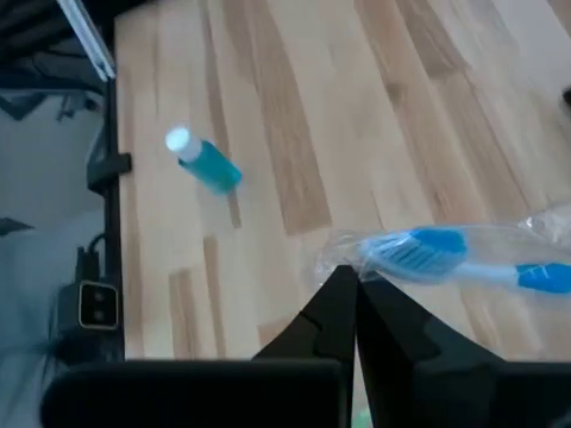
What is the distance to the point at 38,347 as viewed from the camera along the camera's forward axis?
0.701 meters

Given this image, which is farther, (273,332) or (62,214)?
(62,214)

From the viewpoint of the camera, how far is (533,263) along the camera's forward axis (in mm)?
292

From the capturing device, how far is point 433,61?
0.380 m

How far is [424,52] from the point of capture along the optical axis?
38.8cm

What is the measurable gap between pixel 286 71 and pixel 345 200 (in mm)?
176

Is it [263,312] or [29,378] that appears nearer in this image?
[263,312]

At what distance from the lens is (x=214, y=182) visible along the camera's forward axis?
0.391 metres

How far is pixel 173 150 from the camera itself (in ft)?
1.111

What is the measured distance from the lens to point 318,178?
0.381m

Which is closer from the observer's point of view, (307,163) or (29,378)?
(307,163)

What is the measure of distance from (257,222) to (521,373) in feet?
1.175

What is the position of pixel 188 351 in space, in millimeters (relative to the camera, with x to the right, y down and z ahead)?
(-90, 128, 368)

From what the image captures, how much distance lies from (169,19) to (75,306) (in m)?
0.391

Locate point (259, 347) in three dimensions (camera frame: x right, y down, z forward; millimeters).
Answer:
(-22, 119, 346)

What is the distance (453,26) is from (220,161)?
0.907ft

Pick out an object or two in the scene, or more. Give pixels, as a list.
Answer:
- blue toothbrush (508,271)

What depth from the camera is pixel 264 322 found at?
352mm
